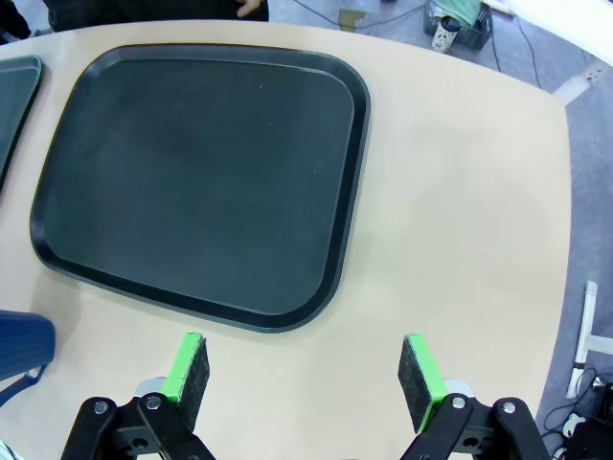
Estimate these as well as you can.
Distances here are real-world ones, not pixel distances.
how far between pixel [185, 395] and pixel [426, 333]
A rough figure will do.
Looks like 244 mm.
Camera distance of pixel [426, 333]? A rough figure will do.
Roughly 291 mm.
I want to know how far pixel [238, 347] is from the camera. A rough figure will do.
Close to 295 mm.
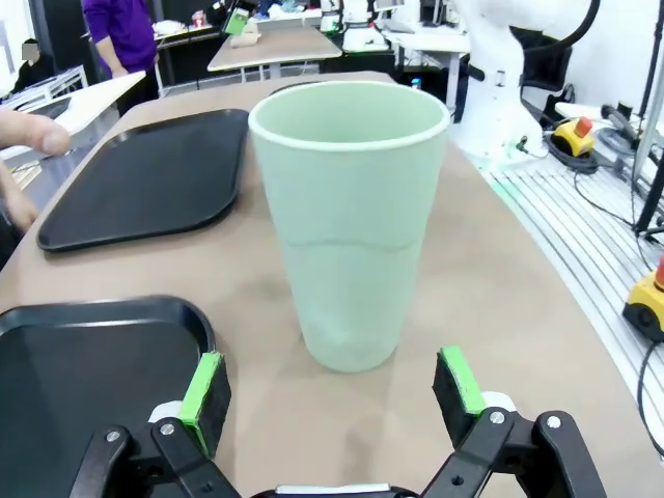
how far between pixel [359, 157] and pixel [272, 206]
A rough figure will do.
Looks like 56 mm.
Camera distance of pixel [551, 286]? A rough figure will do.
Roughly 280 mm.
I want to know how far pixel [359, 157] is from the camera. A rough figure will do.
Close to 126 mm.
